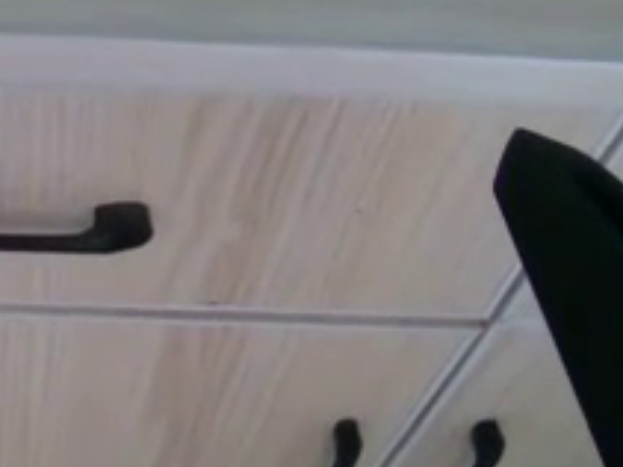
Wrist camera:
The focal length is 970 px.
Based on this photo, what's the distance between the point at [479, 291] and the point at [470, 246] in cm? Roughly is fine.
3
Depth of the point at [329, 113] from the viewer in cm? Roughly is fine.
35
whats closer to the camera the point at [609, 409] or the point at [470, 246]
point at [609, 409]
